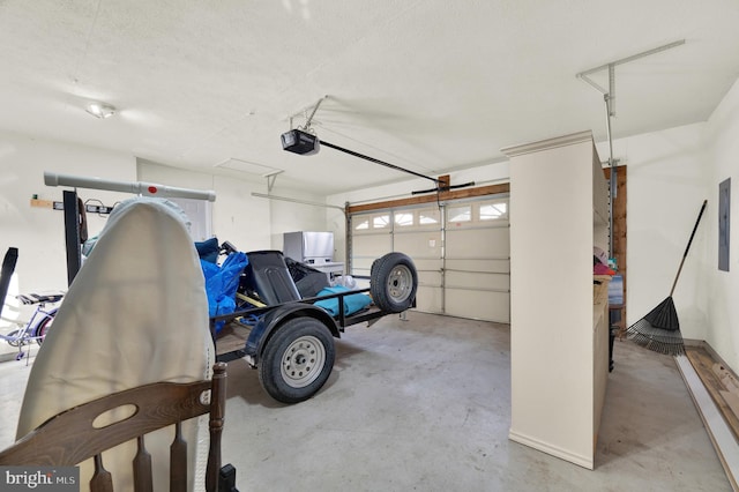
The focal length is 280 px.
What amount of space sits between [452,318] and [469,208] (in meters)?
2.33

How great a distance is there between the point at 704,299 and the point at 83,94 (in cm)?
757

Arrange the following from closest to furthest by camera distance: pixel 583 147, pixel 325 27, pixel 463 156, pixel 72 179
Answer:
1. pixel 72 179
2. pixel 583 147
3. pixel 325 27
4. pixel 463 156

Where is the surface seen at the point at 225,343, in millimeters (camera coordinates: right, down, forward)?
(-1377, 935, 2713)

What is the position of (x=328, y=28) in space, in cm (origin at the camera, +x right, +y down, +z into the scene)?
(-30, -158, 205)

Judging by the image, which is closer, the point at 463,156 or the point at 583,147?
the point at 583,147

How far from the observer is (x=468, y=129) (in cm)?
393

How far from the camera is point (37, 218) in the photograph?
3869 millimetres

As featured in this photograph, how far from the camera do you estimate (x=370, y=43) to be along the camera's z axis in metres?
2.20

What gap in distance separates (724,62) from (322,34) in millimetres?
3451

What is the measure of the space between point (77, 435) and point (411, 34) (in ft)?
8.85

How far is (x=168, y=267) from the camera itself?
0.84m

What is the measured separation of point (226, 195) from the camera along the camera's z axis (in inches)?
241

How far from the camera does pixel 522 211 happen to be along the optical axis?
197cm

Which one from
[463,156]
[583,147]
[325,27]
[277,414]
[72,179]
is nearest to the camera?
[72,179]

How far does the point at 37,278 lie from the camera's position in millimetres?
3891

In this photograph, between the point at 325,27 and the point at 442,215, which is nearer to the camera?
the point at 325,27

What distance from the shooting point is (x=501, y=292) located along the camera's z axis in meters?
5.48

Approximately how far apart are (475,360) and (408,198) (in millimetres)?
4192

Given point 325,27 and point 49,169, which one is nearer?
point 325,27

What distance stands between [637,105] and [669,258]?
2.20 meters

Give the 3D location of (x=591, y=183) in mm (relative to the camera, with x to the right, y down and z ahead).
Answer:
(1332, -377, 1697)

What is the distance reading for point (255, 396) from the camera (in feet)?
8.94
